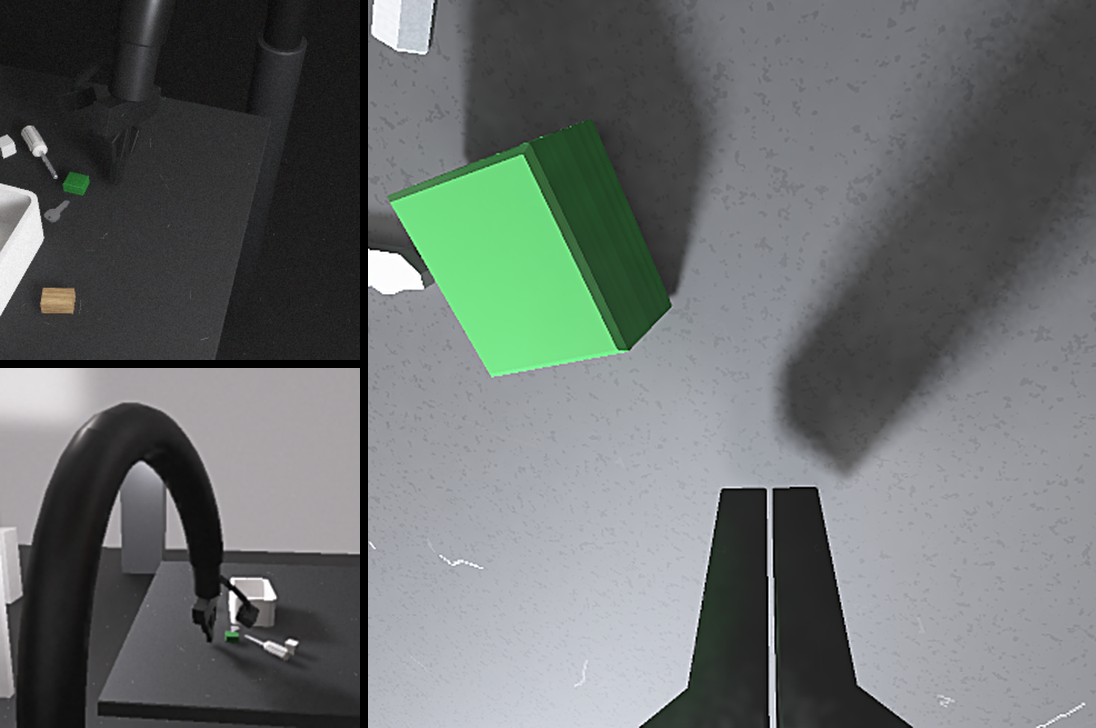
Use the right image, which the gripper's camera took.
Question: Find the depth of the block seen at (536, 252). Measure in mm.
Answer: approximately 87 mm

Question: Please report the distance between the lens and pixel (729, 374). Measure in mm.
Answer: approximately 106 mm

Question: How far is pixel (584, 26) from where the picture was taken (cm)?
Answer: approximately 8.6 cm

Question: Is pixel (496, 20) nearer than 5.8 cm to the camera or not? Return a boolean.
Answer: false

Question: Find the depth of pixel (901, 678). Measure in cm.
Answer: approximately 13.0 cm

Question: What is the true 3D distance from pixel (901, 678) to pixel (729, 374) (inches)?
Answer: approximately 2.9 in

